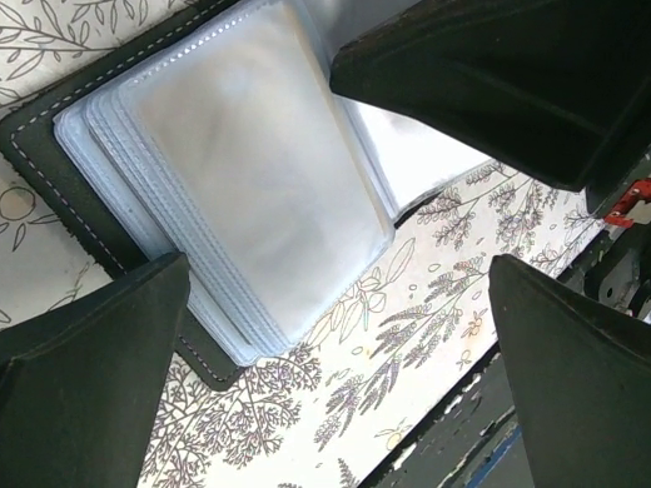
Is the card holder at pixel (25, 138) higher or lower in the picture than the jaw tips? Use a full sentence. In the picture, the card holder at pixel (25, 138) appears higher than the jaw tips.
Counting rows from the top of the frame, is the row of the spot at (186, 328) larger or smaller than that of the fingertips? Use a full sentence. The row number is larger for the spot at (186, 328).
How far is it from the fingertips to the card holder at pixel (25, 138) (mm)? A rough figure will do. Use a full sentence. The card holder at pixel (25, 138) sits 83 millimeters from the gripper's fingertips.
